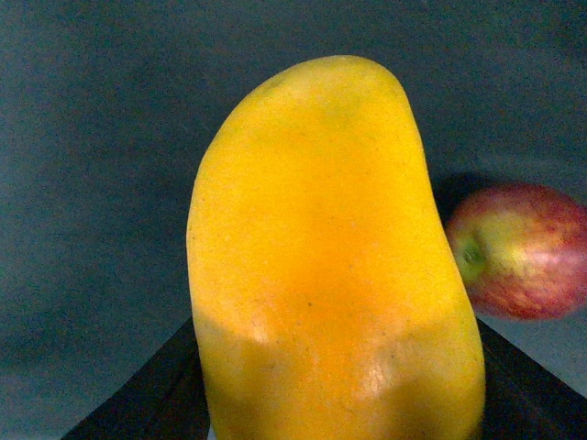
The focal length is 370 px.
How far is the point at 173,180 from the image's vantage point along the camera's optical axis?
0.259 metres

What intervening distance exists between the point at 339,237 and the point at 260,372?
0.029m

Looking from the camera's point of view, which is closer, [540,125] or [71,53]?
[540,125]

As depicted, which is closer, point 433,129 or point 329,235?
point 329,235

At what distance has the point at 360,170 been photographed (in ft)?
0.234

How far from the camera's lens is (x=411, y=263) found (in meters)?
0.068

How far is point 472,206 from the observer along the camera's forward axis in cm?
19.4

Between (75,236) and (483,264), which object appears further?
(75,236)

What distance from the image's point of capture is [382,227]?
69mm

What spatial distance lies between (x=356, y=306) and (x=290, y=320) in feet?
0.040

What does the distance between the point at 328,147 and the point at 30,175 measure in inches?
11.16

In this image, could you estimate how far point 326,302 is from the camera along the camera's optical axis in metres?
0.066

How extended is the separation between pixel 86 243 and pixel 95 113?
0.101 meters

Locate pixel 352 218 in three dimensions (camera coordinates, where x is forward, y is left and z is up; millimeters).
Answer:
(69, -11, 1)

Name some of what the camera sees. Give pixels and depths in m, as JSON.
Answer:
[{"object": "dark tabletop", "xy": [83, 164], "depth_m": 0.268}, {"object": "red apple", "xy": [523, 252], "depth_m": 0.169}]

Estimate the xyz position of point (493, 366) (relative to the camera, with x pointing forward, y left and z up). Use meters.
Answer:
(0.073, -0.040, -0.028)

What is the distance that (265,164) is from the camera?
2.89 inches

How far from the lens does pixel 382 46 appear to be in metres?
0.263
